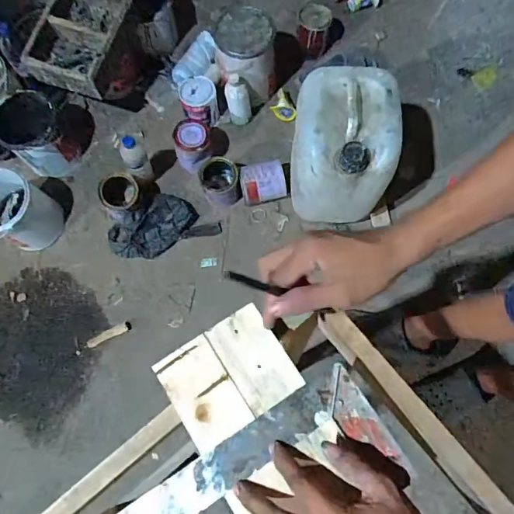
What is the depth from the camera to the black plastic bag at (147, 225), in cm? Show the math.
Edges: (115, 254), (188, 202)
True size across the view ≈ 27.0 cm
Apparent size = √((188 − 115)² + (254 − 202)²) = 90 px
Focal length ≈ 440 px
Depth = focal length × true size ÷ apparent size = 440 × 27.0 ÷ 90 = 132.0 cm
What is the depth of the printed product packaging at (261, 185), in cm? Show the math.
Edges: (241, 187), (285, 178)
True size across the view ≈ 13.5 cm
Apparent size = √((285 − 241)² + (187 − 178)²) = 45 px
Depth = focal length × true size ÷ apparent size = 440 × 13.5 ÷ 45 = 132.0 cm
